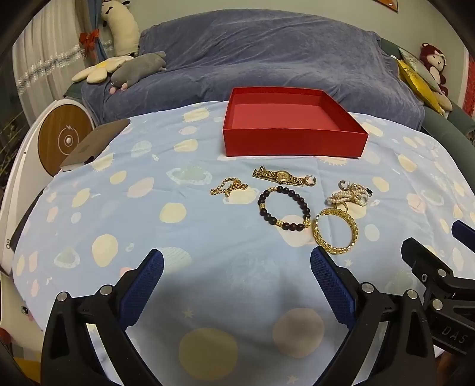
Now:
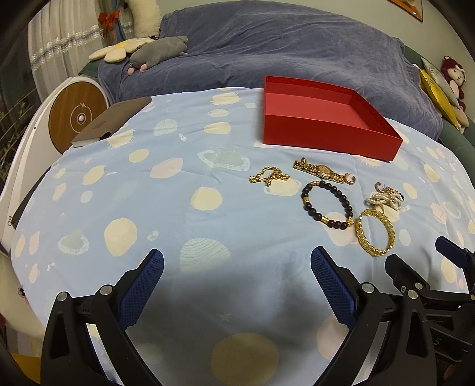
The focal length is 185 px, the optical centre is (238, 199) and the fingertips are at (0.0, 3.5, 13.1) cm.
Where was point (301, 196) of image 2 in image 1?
[258, 203]
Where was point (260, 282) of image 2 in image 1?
[217, 283]
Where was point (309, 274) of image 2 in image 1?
[264, 274]
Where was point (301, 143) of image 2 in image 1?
[263, 152]
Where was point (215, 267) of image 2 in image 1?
[179, 271]
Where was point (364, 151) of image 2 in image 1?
[329, 151]
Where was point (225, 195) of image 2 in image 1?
[189, 208]
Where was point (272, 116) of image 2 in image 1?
[231, 130]
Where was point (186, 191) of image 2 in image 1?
[156, 207]
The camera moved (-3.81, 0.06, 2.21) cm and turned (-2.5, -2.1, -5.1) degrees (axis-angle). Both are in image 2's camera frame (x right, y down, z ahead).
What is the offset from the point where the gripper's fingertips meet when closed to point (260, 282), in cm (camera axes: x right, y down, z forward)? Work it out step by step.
Same point in image 1: (217, 283)
Lens distortion: too large to triangulate
Depth by eye ≈ 14.1 cm
Right of the camera ≈ 1.8 cm
Down from the camera ≈ 6.9 cm
Offset = (right, down, depth) - fingertips = (1.8, 6.9, 14.1) - (0.0, 3.5, 13.1) = (1.8, 3.4, 1.0) cm
Would closing now pinch that exact spot? no
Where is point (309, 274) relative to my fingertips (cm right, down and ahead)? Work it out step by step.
Same point in image 1: (264, 274)
Lens distortion: too large to triangulate
Depth by eye ≈ 14.3 cm
Right of the camera ≈ 6.2 cm
Down from the camera ≈ 6.5 cm
Offset = (right, down, depth) - fingertips = (6.2, 6.5, 14.3) - (0.0, 3.5, 13.1) = (6.2, 3.0, 1.2) cm
Would closing now pinch that exact spot? no
